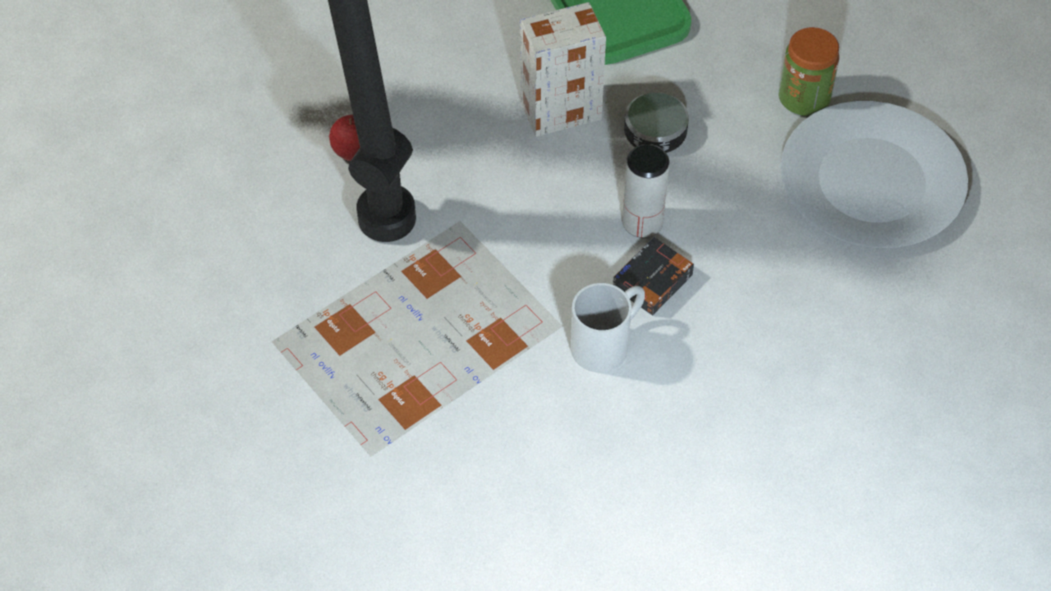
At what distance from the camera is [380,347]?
7.436 feet

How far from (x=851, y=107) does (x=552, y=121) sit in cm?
40.5

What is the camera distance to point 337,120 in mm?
2409

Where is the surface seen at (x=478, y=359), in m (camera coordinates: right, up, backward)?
(-0.058, -0.079, -2.257)

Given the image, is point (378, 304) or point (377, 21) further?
point (377, 21)

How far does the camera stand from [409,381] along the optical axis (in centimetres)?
223.9

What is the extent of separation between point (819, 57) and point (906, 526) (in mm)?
641

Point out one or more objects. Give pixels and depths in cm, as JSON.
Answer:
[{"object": "plate", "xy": [874, 174], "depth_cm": 241.3}, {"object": "can", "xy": [645, 190], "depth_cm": 227.3}]

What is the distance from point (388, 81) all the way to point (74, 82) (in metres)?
0.432

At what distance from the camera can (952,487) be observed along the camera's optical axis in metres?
2.156

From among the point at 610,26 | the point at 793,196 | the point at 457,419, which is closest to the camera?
the point at 457,419

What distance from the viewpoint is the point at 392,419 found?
220.9 cm

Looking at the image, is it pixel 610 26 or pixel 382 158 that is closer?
pixel 382 158

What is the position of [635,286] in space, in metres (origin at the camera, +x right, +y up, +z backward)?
(0.137, 0.012, -2.286)

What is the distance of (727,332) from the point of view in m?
2.279

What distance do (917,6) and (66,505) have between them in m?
1.349

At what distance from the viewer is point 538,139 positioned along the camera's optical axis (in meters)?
2.452

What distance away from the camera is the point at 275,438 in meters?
2.194
